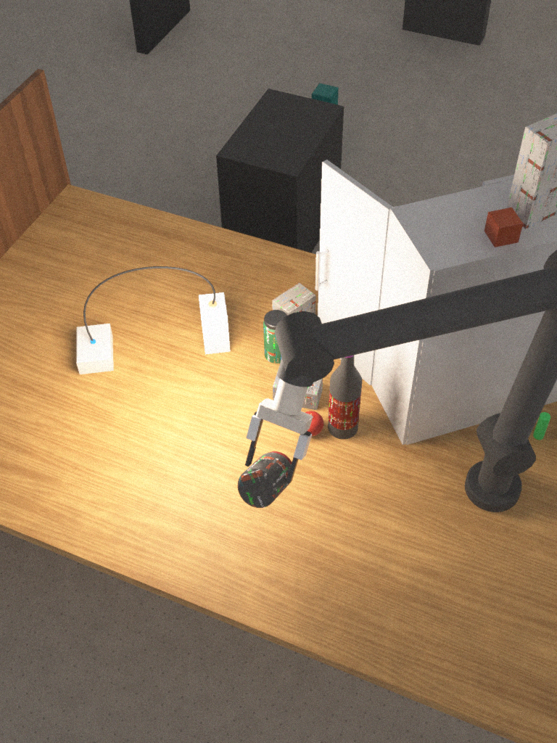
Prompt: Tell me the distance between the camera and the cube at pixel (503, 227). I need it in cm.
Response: Seen from the camera, the cube at pixel (503, 227) lies at a depth of 179 cm.

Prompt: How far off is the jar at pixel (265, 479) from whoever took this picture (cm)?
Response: Seen from the camera, the jar at pixel (265, 479) lies at a depth of 183 cm.

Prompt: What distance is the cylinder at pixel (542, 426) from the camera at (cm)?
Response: Along the camera's viewing axis, the cylinder at pixel (542, 426) is 220 cm out.

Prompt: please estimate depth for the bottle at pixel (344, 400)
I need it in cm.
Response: In this image, the depth of the bottle at pixel (344, 400) is roughly 213 cm.

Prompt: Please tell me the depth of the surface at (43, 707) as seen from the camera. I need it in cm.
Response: From the lens, the surface at (43, 707) is about 258 cm away.

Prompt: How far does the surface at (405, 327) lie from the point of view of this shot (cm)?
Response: The camera depth at the surface at (405, 327) is 171 cm.

